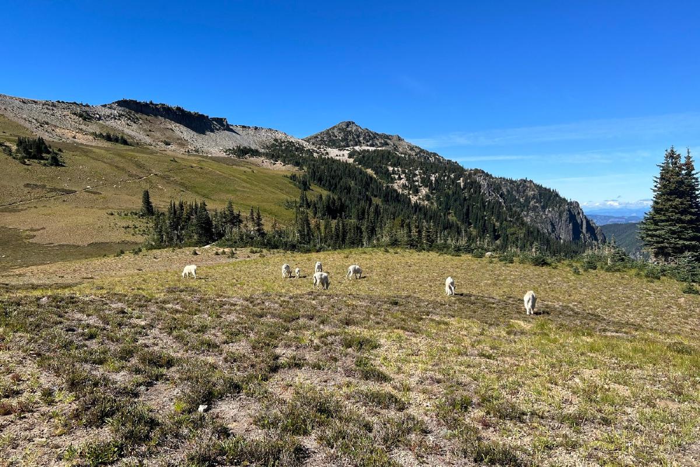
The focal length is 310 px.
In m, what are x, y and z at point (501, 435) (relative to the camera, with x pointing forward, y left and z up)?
(7.49, -3.63, -4.82)

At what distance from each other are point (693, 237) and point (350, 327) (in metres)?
64.1

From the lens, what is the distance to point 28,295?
58.3 feet

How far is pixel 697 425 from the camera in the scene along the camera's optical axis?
7.68m

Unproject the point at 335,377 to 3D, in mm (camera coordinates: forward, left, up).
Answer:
(10609, 483, -4879)

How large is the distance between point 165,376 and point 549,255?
57.9 metres

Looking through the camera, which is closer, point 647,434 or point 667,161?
point 647,434

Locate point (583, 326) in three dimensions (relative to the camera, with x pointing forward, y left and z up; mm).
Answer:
(19172, -14268, -5682)

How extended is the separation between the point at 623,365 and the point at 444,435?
29.8 feet

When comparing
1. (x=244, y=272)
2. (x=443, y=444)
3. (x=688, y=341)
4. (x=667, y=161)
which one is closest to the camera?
(x=443, y=444)

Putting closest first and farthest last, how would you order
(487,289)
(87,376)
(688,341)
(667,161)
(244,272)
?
(87,376) < (688,341) < (487,289) < (244,272) < (667,161)

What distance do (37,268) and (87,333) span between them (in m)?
42.4

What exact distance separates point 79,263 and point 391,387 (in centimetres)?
5370

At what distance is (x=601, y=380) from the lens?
10.3 metres

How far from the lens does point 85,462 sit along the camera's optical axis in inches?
237

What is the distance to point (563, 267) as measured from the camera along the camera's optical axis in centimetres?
4428

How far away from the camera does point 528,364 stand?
11.8 metres

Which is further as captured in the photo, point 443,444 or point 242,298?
point 242,298

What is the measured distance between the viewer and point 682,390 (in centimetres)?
959

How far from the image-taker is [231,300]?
69.8ft

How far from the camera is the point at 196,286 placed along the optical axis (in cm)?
2608

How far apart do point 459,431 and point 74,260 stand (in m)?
77.1

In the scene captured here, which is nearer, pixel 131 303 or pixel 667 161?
pixel 131 303
